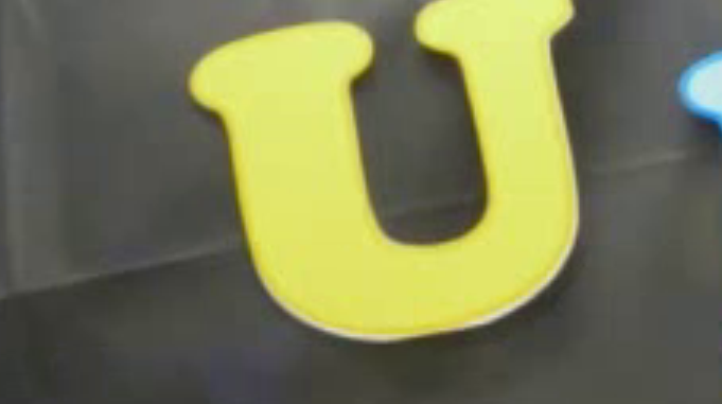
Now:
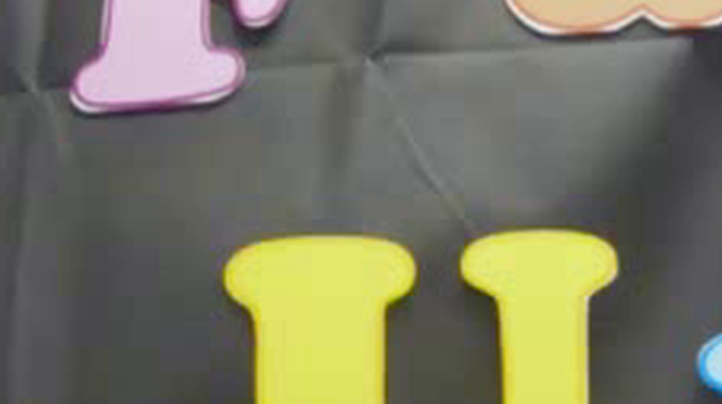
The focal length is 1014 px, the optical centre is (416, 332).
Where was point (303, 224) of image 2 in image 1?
[259, 25]
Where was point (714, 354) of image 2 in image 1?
[695, 81]
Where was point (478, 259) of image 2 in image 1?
[431, 22]
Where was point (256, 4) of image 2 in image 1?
out of view
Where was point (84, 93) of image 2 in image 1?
out of view
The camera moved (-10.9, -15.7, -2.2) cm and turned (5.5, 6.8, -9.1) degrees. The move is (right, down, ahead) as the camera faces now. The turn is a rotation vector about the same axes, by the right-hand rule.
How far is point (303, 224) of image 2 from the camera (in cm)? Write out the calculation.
Match in image 1: (259, 25)
Lens distortion: too large to triangulate
Depth ≈ 99.7 cm
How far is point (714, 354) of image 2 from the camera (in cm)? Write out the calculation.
Match in image 1: (695, 81)
Lens distortion: too large to triangulate
Depth ≈ 93.4 cm
